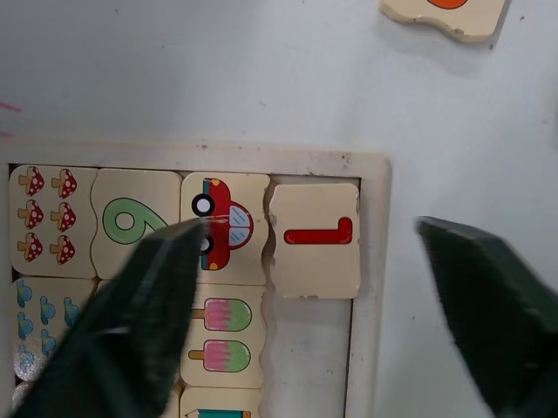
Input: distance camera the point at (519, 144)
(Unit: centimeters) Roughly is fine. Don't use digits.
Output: Eleven centimetres
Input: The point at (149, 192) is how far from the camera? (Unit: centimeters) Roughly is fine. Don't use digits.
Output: Eleven centimetres
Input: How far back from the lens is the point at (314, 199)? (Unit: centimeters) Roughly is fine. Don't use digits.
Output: Eleven centimetres
